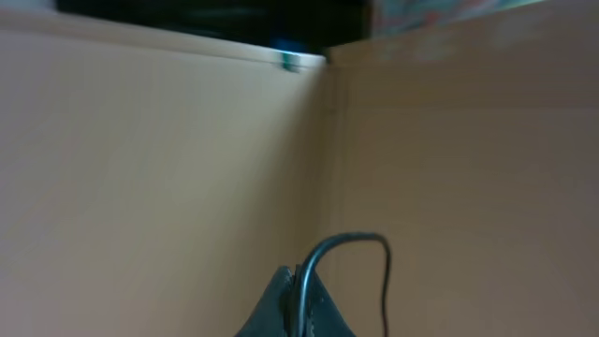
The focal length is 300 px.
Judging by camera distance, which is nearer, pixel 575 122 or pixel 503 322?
pixel 575 122

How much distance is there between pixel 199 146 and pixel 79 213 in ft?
0.760

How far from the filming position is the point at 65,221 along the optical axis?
496mm

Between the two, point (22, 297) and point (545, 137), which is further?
point (22, 297)

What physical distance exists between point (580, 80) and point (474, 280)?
12.62 inches

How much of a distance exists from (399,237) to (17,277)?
65.5 centimetres

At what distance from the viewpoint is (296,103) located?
0.709m

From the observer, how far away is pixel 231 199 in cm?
65.6

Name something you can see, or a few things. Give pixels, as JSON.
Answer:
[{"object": "thin black cable", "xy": [348, 240]}]

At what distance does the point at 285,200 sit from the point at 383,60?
0.377m

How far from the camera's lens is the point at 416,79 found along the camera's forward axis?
0.539 meters

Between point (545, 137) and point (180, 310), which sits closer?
point (545, 137)

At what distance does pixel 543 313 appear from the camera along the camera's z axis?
41.7 centimetres

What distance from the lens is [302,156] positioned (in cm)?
74.1

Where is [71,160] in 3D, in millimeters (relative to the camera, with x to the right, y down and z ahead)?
(-365, -11, 488)

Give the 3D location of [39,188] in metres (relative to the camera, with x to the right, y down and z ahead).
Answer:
(-0.402, 0.033, 0.470)

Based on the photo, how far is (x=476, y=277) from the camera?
48.6 cm

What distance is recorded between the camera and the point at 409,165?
56.9 centimetres
